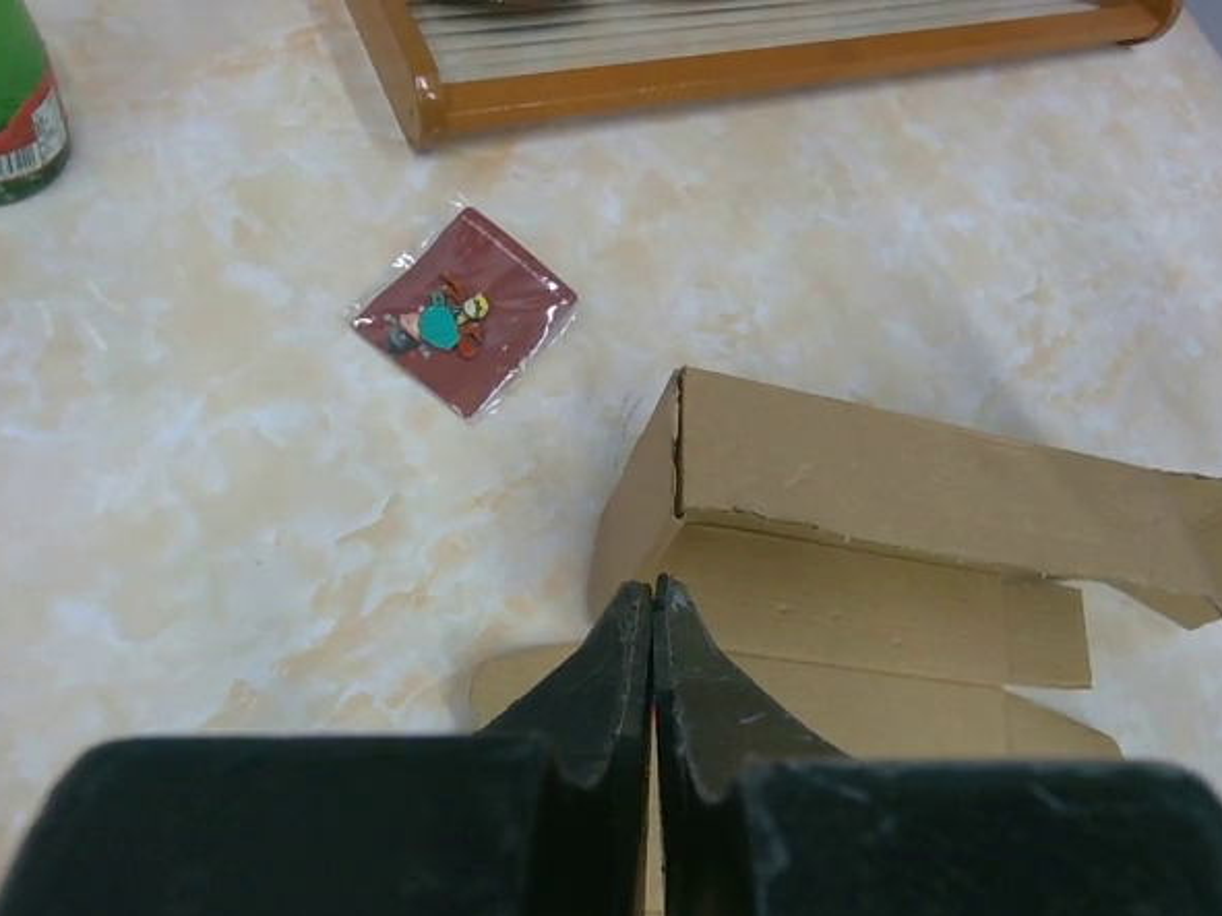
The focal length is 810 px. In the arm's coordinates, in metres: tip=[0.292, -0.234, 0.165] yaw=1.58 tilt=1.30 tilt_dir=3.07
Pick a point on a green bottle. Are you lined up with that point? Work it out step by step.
Green bottle: pixel (19, 108)
Spot straight below the gripper: (537, 721)
Error right in the picture ~ -0.190 m
Error up in the picture ~ 0.181 m
Picture right, in the arm's axes = (cos(yaw), sin(yaw)) = (cos(1.58), sin(1.58)) = (-0.009, 1.000)
Picture up, in the arm's axes = (-sin(yaw), cos(yaw)) = (-1.000, -0.009)
Move = error right * picture right + error up * picture up = -0.190 * (-0.009, 1.000) + 0.181 * (-1.000, -0.009) = (-0.179, -0.192) m
Goal = tip + move = (0.292, -0.234) + (-0.179, -0.192) = (0.113, -0.426) m
Distance to move = sqrt((-0.179)**2 + (-0.192)**2) = 0.262 m
Lined up (within 0.02 m)? 0.262 >= 0.02, so no
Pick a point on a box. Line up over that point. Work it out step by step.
Box: pixel (795, 517)
Spot straight below the gripper: (537, 721)
Error right in the picture ~ 0.054 m
Error up in the picture ~ 0.043 m
Picture right, in the arm's axes = (cos(yaw), sin(yaw)) = (cos(1.58), sin(1.58)) = (-0.009, 1.000)
Picture up, in the arm's axes = (-sin(yaw), cos(yaw)) = (-1.000, -0.009)
Move = error right * picture right + error up * picture up = 0.054 * (-0.009, 1.000) + 0.043 * (-1.000, -0.009) = (-0.043, 0.054) m
Goal = tip + move = (0.292, -0.234) + (-0.043, 0.054) = (0.249, -0.180) m
Distance to move = sqrt((-0.043)**2 + 0.054**2) = 0.069 m
Lined up before moving (within 0.02 m)? 0.069 >= 0.02, so no
